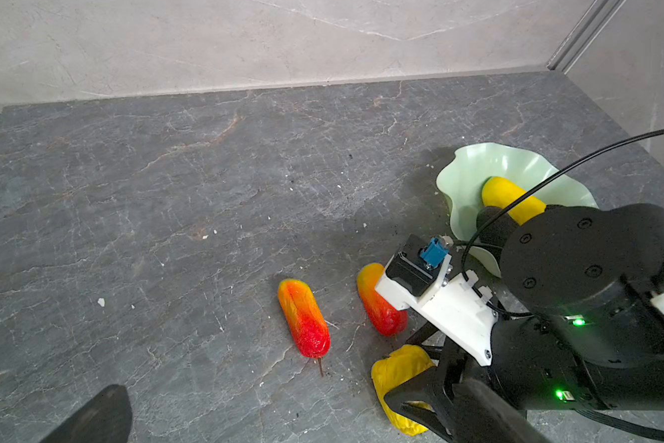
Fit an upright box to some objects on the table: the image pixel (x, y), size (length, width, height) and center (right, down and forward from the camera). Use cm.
- red and yellow fruit: [309, 329]; [7.9, 3.4, 3.3]; [-3.2, 10.0, 36.6] cm

